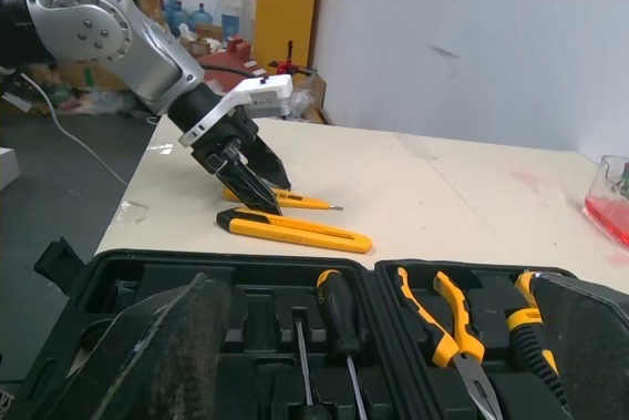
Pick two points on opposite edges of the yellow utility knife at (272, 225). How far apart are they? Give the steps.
Actual size ≈ 14.1 cm
Endpoints: (217, 216), (371, 243)
Size in pixels = √((371 - 217)² + (243 - 216)²) = 156 px
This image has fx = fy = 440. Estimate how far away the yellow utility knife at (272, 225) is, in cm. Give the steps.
Depth = focal length · actual size / size in pixels = 440 · 14.1 / 156 = 39.8 cm
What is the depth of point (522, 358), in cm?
28.2
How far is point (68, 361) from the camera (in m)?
0.217
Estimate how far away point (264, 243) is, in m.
0.388
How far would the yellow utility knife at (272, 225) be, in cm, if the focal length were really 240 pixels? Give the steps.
Depth = focal length · actual size / size in pixels = 240 · 14.1 / 156 = 21.7 cm
